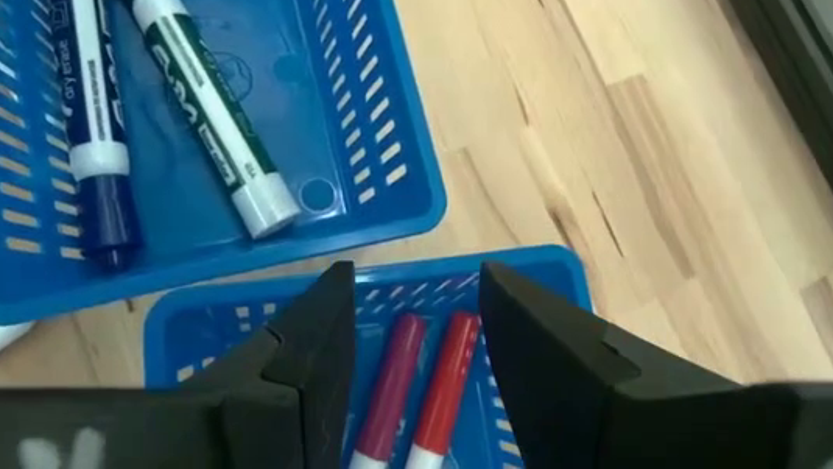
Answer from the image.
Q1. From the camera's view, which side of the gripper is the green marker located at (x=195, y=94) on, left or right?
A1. left

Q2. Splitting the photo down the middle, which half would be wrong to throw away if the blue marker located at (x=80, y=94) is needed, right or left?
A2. left

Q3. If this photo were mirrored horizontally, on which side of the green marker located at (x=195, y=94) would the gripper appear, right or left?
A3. left

